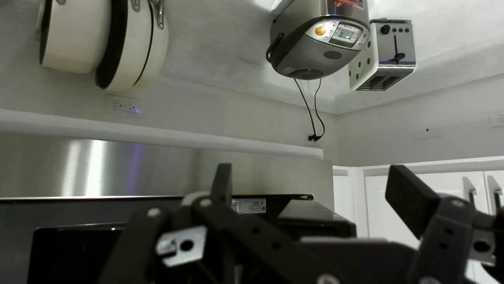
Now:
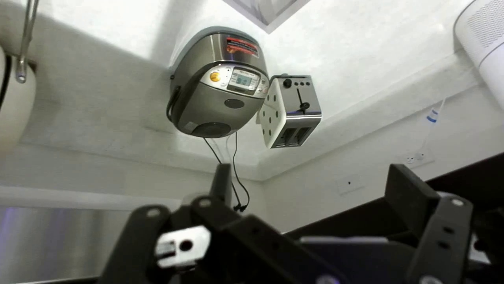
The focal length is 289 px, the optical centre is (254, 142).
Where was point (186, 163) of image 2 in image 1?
[271, 94]
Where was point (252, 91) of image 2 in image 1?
[352, 44]
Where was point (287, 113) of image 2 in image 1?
[380, 62]
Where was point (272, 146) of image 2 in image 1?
[357, 89]
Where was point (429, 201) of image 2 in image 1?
on the gripper
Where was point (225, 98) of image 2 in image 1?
[326, 50]
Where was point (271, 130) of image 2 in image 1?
[359, 75]
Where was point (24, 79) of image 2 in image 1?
[162, 25]
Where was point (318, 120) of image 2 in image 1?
[410, 70]
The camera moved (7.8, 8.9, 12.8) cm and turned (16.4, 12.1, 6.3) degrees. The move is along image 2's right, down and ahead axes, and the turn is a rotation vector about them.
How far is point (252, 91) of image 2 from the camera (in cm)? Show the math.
In image 1: (352, 44)
Lens distortion: small
With the camera's turn undone = (352, 44) rotated by (-16.4, -12.1, -6.3) degrees = (278, 127)
Disparity in y = 127 - 91 = 36 px
Pixels from centre = 127 - 142 = -15 px
Depth = (focal length × move down - pixels from centre × move ahead) / disparity = (289 × 8.9 - (-15) × 12.8) / 36 = (2572.1 - (-192)) / 36 = 2764.1 / 36 = 76.8 cm
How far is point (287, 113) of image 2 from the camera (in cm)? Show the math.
In image 1: (380, 62)
Lens distortion: small
With the camera's turn undone = (380, 62) rotated by (-16.4, -12.1, -6.3) degrees = (305, 140)
Disparity in y = 140 - 113 = 27 px
Pixels from centre = 140 - 142 = -2 px
Depth = (focal length × move down - pixels from centre × move ahead) / disparity = (289 × 8.9 - (-2) × 12.8) / 27 = (2572.1 - (-25.6)) / 27 = 2597.7 / 27 = 96.2 cm
